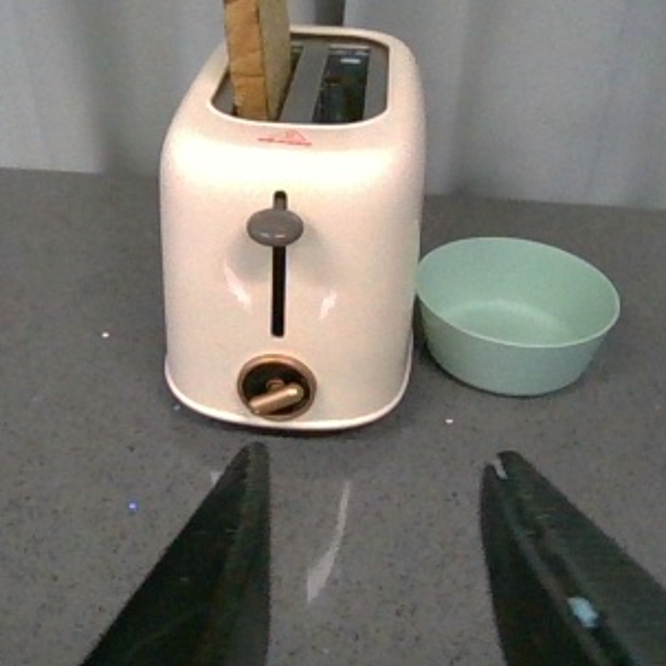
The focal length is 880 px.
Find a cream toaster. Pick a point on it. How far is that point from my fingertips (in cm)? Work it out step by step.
Where the fingertips would meet: at (370, 479), depth ≈ 10.2 cm
Cream toaster: at (291, 214), depth ≈ 37.3 cm
Ahead = object depth - fingertip depth = 37.3 - 10.2 = 27.1 cm
Right of the fingertips ≈ -1.0 cm
Down from the fingertips ≈ -5.5 cm
Total distance = √(ahead² + right² + down²) = √(27.1² + (-1.0)² + (-5.5)²) = 27.7 cm
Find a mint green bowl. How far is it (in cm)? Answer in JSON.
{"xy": [517, 313], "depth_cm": 57.3}
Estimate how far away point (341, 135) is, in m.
0.40
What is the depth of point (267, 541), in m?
0.09
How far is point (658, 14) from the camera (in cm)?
65.1
